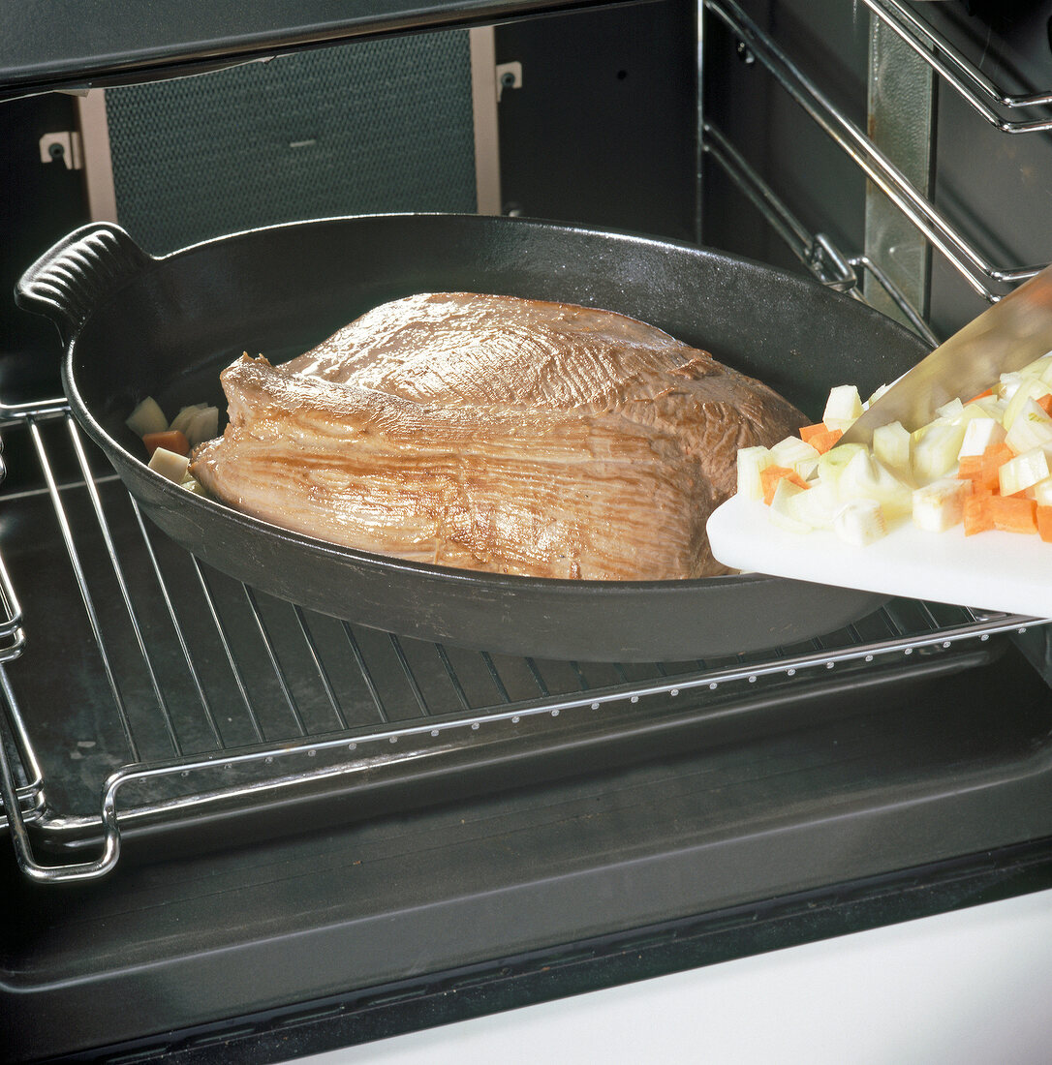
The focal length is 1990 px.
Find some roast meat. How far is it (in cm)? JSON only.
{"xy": [493, 438], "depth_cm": 75.6}
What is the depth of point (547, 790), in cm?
75.8
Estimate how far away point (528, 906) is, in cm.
72.7
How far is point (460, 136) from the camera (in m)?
0.96
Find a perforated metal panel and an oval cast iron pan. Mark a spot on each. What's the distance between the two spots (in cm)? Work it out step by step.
Perforated metal panel: at (297, 139), depth ≈ 93.5 cm
Oval cast iron pan: at (445, 253), depth ≈ 91.6 cm
Offset across the image ≈ 8.9 cm
Depth offset = 93.5 − 91.6 = 1.9 cm
Straight-line distance = √(offset across the image² + depth offset²) = √(8.9² + 1.9²) = 9.1 cm
